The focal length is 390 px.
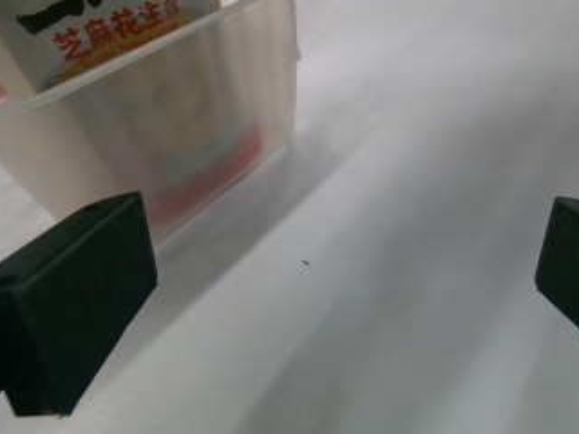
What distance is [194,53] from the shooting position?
0.147 metres

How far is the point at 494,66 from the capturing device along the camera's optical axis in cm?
27.5

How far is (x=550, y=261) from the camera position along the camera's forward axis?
8.2cm

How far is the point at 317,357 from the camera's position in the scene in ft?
0.506

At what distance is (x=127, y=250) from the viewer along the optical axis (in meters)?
0.083

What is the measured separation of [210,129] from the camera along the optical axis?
6.98 inches

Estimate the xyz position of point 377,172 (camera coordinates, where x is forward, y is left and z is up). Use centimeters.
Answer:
(21.6, -4.9, 2.5)

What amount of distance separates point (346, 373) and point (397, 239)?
0.069 metres

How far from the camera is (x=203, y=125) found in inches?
6.81

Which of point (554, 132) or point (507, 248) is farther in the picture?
point (554, 132)

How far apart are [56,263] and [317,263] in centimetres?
12.8

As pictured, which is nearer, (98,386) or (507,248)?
(98,386)

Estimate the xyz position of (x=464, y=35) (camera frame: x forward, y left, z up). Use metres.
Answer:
(0.307, -0.141, 0.147)

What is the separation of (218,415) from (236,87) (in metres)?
0.132

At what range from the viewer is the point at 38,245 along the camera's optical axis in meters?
0.071

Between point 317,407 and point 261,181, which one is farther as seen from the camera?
point 261,181

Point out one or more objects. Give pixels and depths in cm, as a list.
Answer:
- bin (161,154): 16.4 cm

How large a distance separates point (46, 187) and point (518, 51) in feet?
1.044
